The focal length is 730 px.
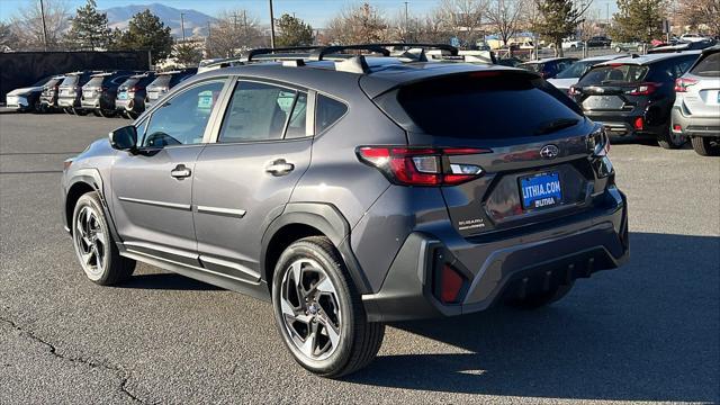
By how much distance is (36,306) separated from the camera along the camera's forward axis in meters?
5.38

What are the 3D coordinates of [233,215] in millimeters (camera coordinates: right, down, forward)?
(-755, 77, 4375)

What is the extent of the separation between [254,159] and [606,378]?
90.6 inches

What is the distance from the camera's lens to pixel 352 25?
173 ft

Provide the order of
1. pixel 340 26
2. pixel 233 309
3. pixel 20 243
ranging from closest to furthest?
pixel 233 309 → pixel 20 243 → pixel 340 26

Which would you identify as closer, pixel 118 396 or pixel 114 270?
pixel 118 396

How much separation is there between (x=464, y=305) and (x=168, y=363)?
1.82 metres

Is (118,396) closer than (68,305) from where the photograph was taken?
Yes

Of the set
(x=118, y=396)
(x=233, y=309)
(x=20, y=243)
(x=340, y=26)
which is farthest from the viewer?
(x=340, y=26)

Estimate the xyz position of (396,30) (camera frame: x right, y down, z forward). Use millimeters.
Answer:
(2918, -13692, 58562)

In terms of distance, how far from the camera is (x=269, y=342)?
456 centimetres

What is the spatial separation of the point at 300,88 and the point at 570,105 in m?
1.64

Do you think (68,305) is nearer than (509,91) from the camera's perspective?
No

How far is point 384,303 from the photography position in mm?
3625

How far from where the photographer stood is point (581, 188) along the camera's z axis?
415cm

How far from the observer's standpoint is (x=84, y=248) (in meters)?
6.04

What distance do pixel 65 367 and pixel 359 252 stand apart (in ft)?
6.33

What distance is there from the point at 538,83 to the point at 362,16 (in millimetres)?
49634

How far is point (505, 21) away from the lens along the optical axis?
184 ft

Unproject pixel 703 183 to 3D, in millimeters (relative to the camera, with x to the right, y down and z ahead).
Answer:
(4318, -233, 9219)

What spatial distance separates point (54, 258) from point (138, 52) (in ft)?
133

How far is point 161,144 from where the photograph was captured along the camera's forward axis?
17.0ft

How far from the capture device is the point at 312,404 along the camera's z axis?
147 inches
